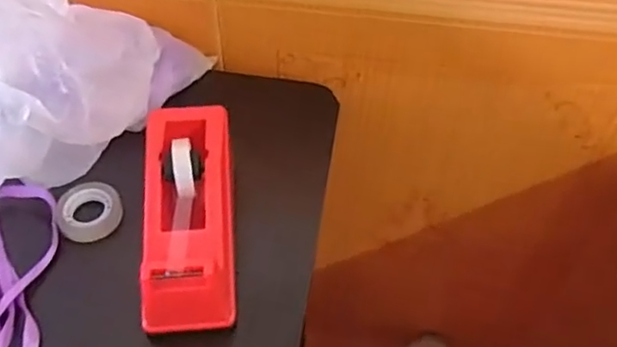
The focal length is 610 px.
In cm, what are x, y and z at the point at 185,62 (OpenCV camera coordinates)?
(-11.3, -10.2, 55.6)

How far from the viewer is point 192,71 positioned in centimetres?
56.3

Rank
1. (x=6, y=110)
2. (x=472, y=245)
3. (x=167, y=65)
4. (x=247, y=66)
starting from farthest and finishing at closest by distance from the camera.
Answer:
(x=472, y=245) → (x=247, y=66) → (x=167, y=65) → (x=6, y=110)

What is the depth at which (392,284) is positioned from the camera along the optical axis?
3.035 feet

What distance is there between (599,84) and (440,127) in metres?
0.156

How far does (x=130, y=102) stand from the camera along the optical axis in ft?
1.514

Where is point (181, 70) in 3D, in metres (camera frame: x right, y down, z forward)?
(-0.116, -0.094, 0.551)

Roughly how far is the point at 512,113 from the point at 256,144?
0.260 m

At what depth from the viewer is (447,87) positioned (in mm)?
595

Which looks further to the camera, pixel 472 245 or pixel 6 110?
pixel 472 245

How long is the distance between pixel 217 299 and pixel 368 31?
0.292 metres

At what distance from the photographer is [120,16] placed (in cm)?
49.4

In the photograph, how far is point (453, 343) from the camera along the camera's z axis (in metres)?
0.987

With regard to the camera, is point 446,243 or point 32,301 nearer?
point 32,301

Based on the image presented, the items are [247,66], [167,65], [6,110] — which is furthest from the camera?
[247,66]

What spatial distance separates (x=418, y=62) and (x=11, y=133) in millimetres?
359

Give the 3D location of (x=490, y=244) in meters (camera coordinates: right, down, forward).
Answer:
(0.256, 0.099, 0.860)

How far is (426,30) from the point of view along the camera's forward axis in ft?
1.778

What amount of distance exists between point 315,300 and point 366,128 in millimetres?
353

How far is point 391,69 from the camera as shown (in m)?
0.581

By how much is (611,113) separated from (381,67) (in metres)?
0.227

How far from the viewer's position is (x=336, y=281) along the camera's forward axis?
0.907 metres

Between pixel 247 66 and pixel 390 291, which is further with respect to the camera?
pixel 390 291
